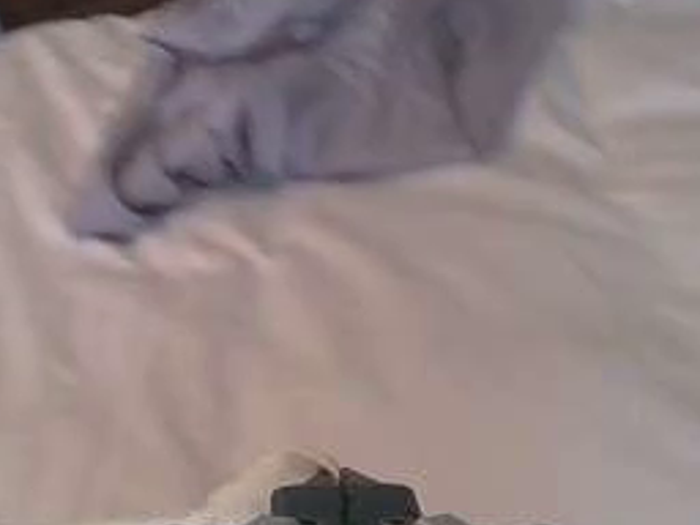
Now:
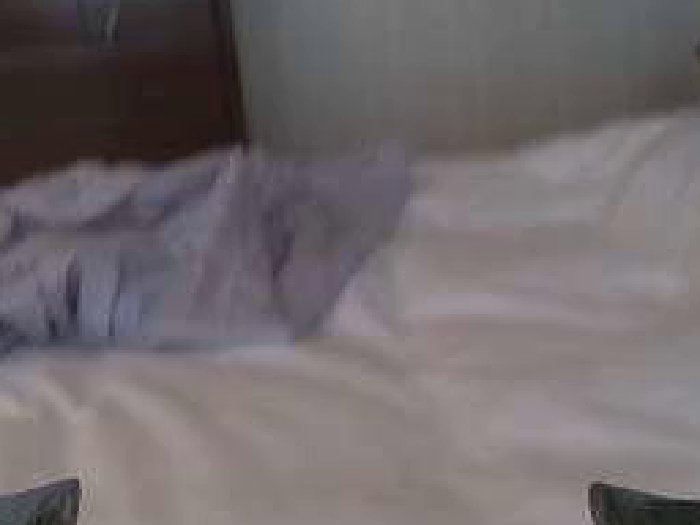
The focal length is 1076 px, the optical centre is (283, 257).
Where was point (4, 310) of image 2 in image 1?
[178, 158]
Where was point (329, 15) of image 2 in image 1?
out of view
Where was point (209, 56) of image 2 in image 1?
out of view
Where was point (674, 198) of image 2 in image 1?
out of view
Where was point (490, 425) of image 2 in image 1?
out of view
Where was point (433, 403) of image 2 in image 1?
[639, 224]
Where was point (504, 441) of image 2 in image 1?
out of view
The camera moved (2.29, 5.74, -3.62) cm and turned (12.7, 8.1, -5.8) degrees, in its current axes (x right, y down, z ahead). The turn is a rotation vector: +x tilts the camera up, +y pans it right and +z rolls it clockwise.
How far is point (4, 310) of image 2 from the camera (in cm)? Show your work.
In image 1: (178, 158)
Lens distortion: small
With the camera's turn undone = (178, 158) rotated by (-12.7, -8.1, 5.8) degrees = (19, 380)
Disparity in y = 380 - 310 = 70 px
Pixels from centre = 380 - 257 = 123 px
Depth = (focal length * move down - pixels from centre * move ahead) / disparity = (1076 * 5.74 - 123 * (-3.62)) / 70 = (6176.24 - (-445.26)) / 70 = 6621.5 / 70 = 94.6 cm
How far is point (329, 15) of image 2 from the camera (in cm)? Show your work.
In image 1: out of view, so can't triangulate
Depth by eye ~ 336.1 cm
